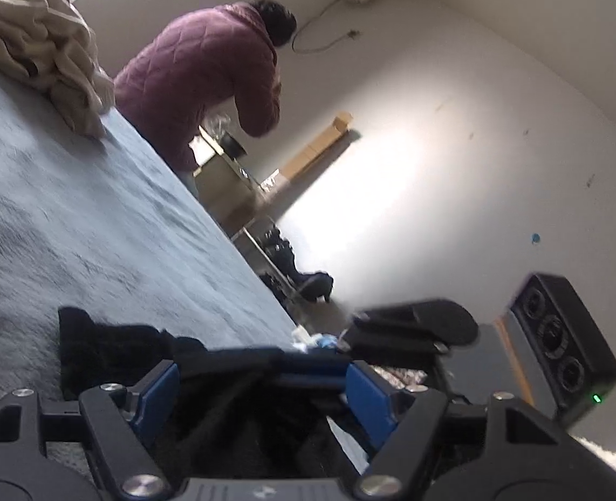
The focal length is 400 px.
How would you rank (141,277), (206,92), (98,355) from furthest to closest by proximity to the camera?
(206,92) > (141,277) > (98,355)

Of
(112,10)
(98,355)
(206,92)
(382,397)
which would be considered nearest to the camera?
(382,397)

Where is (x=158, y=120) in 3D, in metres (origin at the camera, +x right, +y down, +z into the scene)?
(-0.466, -0.421, 1.174)

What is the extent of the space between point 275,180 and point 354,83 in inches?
30.89

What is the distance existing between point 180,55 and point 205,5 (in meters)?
1.108

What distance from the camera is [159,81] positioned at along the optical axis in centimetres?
114.5

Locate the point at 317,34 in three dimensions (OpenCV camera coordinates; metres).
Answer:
(0.095, -1.444, 2.414)

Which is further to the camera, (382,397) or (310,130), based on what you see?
(310,130)

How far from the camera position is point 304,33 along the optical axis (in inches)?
95.85

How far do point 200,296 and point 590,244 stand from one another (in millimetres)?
1989

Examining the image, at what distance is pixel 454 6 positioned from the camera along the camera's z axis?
2289mm

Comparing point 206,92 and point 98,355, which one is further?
point 206,92

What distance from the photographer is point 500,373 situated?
0.734 feet

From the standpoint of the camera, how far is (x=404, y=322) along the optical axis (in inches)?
9.40

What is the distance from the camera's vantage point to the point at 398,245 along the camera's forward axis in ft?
6.223

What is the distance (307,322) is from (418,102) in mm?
1353

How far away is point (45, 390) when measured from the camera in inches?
4.89

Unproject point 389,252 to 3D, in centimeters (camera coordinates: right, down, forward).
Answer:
(39.1, 1.0, 189.8)

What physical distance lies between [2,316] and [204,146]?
1.800 meters

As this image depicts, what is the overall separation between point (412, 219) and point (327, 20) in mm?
1561

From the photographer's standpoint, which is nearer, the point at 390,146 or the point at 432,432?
the point at 432,432

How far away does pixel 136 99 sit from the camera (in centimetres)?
114.1

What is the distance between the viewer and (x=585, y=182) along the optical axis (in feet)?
5.772
